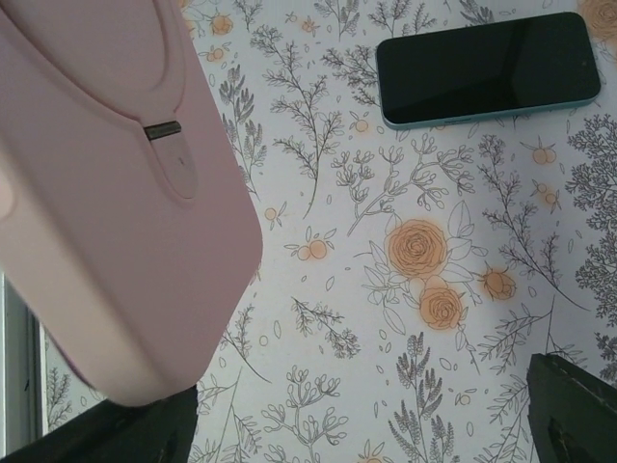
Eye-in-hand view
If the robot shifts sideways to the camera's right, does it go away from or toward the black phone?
toward

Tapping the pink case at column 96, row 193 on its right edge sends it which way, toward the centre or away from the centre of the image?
away from the centre

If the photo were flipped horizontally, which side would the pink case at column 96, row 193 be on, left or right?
right

